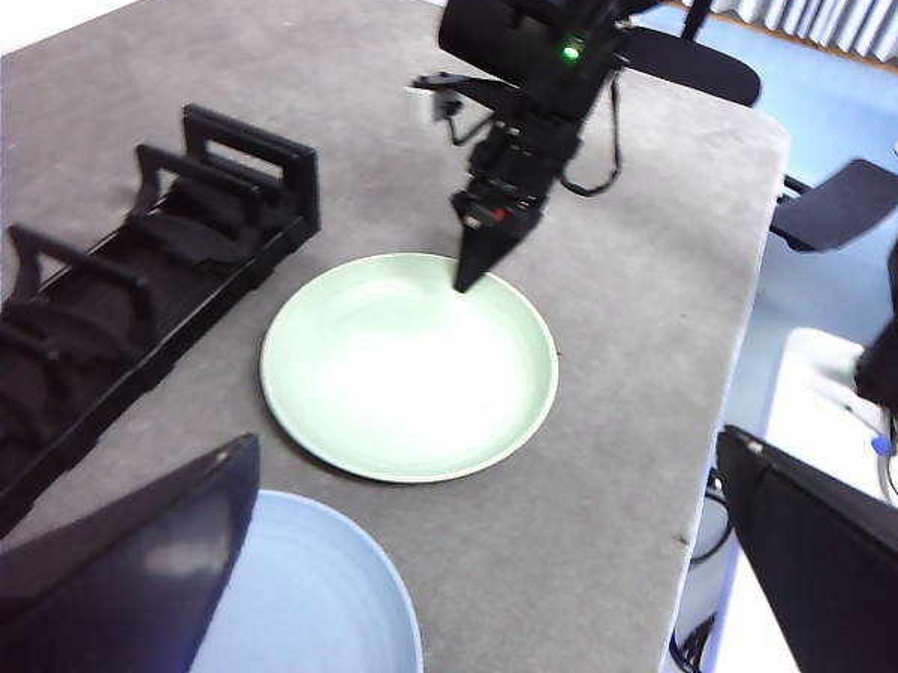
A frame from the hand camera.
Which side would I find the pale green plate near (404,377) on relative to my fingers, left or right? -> left
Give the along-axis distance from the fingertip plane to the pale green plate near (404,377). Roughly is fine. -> 32 cm
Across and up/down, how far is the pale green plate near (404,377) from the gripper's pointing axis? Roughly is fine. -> 6 cm to the left; 14 cm down
